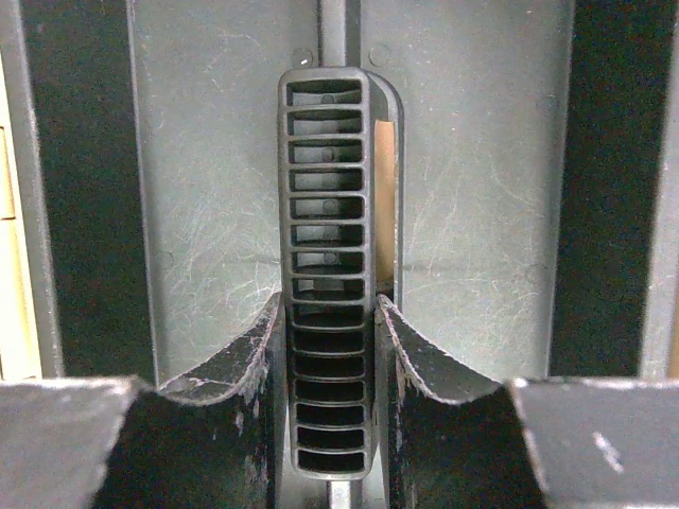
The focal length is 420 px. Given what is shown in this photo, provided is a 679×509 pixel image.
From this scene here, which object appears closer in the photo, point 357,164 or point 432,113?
point 357,164

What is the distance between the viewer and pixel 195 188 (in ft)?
0.579

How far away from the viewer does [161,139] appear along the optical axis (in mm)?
176

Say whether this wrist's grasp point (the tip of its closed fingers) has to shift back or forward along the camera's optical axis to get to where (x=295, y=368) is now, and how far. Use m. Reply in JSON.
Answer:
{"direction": "back", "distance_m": 0.025}

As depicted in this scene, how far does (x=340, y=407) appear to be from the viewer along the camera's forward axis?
127 millimetres

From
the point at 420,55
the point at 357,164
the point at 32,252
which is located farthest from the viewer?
the point at 420,55

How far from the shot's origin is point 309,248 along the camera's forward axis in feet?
0.384

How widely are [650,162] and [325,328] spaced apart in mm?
109

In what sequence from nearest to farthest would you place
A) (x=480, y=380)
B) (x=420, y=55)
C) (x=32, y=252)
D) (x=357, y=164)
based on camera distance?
(x=480, y=380) → (x=357, y=164) → (x=32, y=252) → (x=420, y=55)

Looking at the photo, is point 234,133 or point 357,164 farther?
point 234,133

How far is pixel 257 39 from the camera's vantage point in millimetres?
169

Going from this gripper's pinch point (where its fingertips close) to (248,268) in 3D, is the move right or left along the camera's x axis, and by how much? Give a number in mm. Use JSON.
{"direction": "left", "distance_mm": 36}

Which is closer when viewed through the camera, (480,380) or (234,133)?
(480,380)

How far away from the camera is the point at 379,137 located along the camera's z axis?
0.419ft

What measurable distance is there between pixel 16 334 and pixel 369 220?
133mm

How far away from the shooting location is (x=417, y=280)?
17.5 cm

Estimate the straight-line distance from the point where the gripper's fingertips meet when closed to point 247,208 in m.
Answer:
0.058

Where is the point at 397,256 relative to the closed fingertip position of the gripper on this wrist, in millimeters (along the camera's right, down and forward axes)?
(26, -18, 19)

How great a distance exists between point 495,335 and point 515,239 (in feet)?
0.135

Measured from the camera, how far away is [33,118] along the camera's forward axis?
0.451 ft

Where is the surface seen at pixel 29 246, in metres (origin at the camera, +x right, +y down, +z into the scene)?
(-0.106, -0.003, 0.141)

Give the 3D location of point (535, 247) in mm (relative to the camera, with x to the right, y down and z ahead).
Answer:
(80, -3, 167)

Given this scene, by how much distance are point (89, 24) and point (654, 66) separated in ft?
0.634

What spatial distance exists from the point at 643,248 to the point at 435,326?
3.13 inches

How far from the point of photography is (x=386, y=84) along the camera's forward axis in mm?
157

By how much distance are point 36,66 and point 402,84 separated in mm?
130

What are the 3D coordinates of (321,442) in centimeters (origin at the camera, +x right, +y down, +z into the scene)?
(-0.5, 5.7, 12.7)
